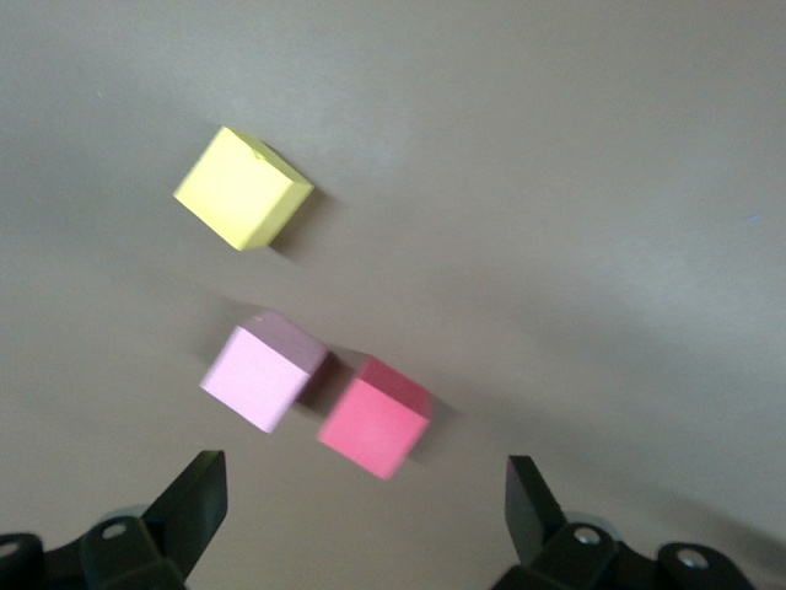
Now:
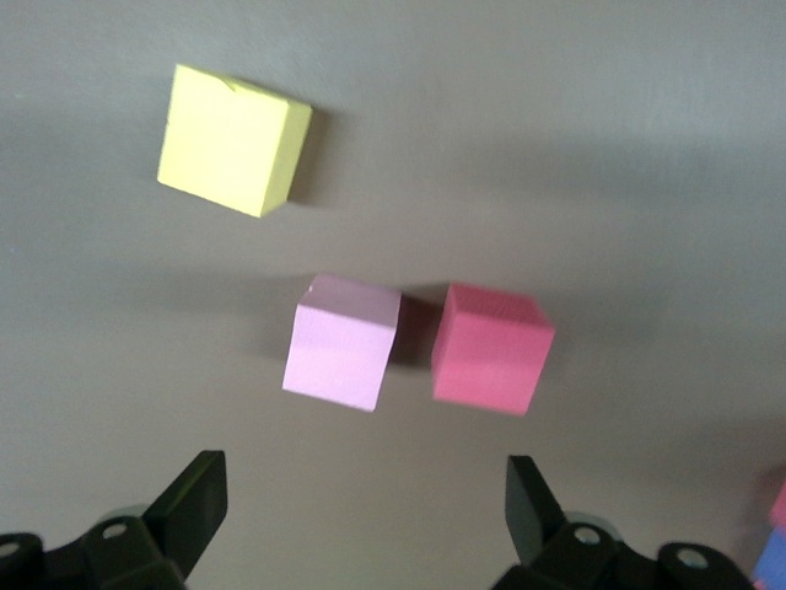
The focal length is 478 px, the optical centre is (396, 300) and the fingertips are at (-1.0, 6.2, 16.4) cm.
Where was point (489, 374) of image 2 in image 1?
[367, 437]
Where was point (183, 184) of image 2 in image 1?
[191, 205]
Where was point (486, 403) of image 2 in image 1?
[356, 458]
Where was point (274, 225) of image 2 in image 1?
[249, 260]
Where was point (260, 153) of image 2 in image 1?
[258, 206]
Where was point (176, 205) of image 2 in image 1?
[179, 216]
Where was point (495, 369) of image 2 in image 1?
[372, 435]
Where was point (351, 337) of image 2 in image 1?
[272, 367]
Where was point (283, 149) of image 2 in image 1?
[277, 208]
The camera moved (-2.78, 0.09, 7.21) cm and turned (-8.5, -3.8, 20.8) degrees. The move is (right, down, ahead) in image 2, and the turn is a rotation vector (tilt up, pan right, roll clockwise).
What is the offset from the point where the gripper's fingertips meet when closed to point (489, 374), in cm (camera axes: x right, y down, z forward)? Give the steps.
Match in image 1: (367, 437)
Lens distortion: small
Corrected for the turn = (367, 437) rotated by (8.5, 3.8, -20.8) degrees = (435, 360)
Shift in x = 435 − 489 = -54 px
Pixels from centre = 435 − 396 = 39 px
Depth = (focal length × move right − pixels from centre × move ahead) / shift = (478 × (-2.78) − 39 × 7.21) / (-54) = (-1328.84 − 281.19) / (-54) = -1610.03 / (-54) = 29.8 cm
Right of the camera = (x − centre x) × depth / focal length = (489 − 396) × 29.8 / 478 = 5.8 cm
Down from the camera = (y − centre y) × depth / focal length = (374 − 300) × 29.8 / 478 = 4.6 cm
From the fingertips = (right, down, depth) − fingertips = (5.8, 4.6, 29.8) − (-1.0, 6.2, 16.4) = (6.8, -1.6, 13.4) cm
Would the fingertips close on that exact spot? no
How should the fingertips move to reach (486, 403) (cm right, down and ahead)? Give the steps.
Match in image 1: (356, 458)
Lens distortion: small
Corrected for the turn = (356, 458) rotated by (8.5, 3.8, -20.8) degrees = (432, 382)
Shift in x = 432 − 486 = -54 px
Pixels from centre = 432 − 396 = 36 px
Depth = (focal length × move right − pixels from centre × move ahead) / shift = (478 × (-2.78) − 36 × 7.21) / (-54) = (-1328.84 − 259.56) / (-54) = -1588.4 / (-54) = 29.4 cm
Right of the camera = (x − centre x) × depth / focal length = (486 − 396) × 29.4 / 478 = 5.5 cm
Down from the camera = (y − centre y) × depth / focal length = (403 − 300) × 29.4 / 478 = 6.3 cm
From the fingertips = (right, down, depth) − fingertips = (5.5, 6.3, 29.4) − (-1.0, 6.2, 16.4) = (6.5, 0.1, 13.0) cm
Would the fingertips close on that exact spot? no
